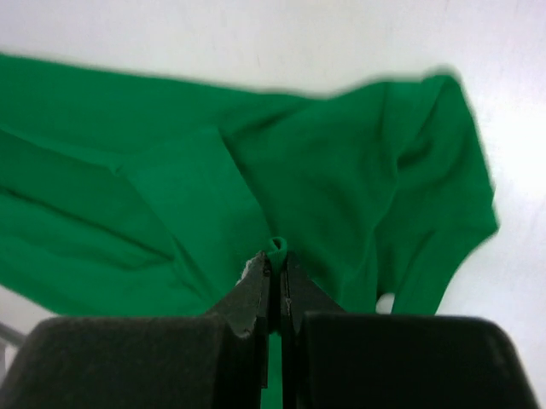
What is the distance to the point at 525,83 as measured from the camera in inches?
7.20

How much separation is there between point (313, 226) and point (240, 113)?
98mm

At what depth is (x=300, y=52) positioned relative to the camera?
22.6 cm

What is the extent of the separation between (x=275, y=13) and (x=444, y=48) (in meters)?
0.112

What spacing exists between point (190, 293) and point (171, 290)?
0.023 metres

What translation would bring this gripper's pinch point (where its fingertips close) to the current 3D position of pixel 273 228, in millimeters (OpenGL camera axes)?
(-1, 8, -86)

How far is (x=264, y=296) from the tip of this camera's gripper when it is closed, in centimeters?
5.4

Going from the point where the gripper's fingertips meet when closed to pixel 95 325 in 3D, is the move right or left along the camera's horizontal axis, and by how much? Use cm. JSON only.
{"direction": "left", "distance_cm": 1.7}

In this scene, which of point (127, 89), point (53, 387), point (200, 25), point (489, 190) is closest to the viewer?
point (53, 387)

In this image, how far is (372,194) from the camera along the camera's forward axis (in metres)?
0.211

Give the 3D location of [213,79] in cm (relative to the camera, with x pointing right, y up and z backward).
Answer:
(-4.8, 9.7, -25.4)

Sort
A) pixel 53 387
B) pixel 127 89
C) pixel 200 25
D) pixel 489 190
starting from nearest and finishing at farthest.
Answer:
1. pixel 53 387
2. pixel 489 190
3. pixel 200 25
4. pixel 127 89

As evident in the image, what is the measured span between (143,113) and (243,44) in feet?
0.342

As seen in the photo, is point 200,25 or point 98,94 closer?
point 200,25

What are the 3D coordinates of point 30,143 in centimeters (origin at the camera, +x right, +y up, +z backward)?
(-25.3, 6.5, -34.0)

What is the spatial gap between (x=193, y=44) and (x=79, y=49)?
123 millimetres

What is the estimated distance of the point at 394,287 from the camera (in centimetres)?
21.9

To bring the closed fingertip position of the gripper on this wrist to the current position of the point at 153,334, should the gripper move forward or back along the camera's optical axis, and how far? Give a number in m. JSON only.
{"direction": "back", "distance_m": 0.115}

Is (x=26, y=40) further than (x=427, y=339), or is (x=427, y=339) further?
(x=26, y=40)

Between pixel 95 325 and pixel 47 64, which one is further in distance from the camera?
pixel 47 64

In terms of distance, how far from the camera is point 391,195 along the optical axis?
0.206 metres

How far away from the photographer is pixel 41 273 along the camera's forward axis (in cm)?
36.7

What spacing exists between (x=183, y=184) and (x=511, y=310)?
233mm

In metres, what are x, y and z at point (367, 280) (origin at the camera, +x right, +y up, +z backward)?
(0.058, -0.048, -0.216)

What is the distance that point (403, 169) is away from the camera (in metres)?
0.206

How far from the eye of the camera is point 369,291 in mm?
217

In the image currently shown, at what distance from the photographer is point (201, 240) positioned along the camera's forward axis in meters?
0.251
